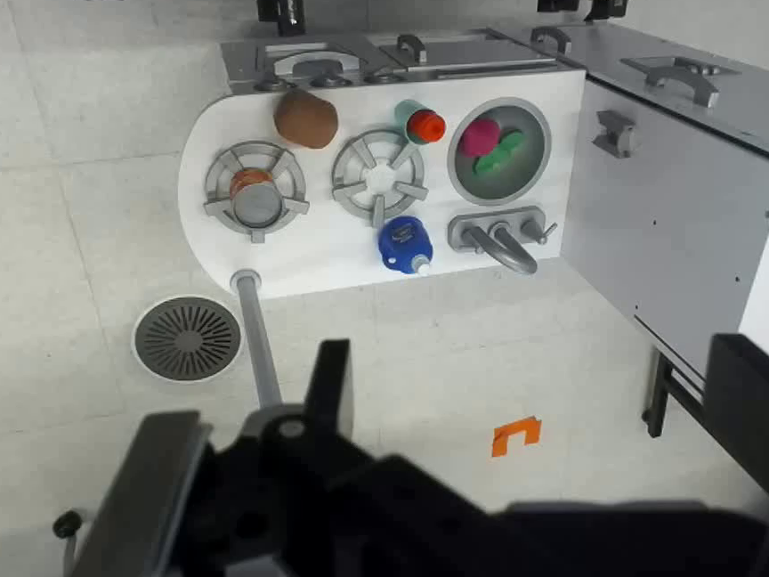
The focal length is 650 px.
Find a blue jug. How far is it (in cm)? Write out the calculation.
Location: (405, 243)
Opposite edges: (394, 218), (414, 273)
Apparent size = √((414 - 394)² + (273 - 218)²) = 59 px
True size ≈ 8.6 cm
Depth = focal length × true size / apparent size = 650 × 8.6 / 59 = 94.7 cm
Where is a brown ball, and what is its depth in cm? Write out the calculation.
Location: (306, 120)
Opposite edges: (276, 106), (335, 134)
Apparent size = √((335 - 276)² + (134 - 106)²) = 65 px
True size ≈ 8.0 cm
Depth = focal length × true size / apparent size = 650 × 8.0 / 65 = 80.0 cm
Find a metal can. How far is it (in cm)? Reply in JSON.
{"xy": [256, 201], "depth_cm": 82.6}
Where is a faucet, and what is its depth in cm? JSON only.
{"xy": [505, 243], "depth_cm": 99.4}
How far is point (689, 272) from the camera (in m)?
0.810
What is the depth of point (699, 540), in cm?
9.0
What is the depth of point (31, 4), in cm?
108.1
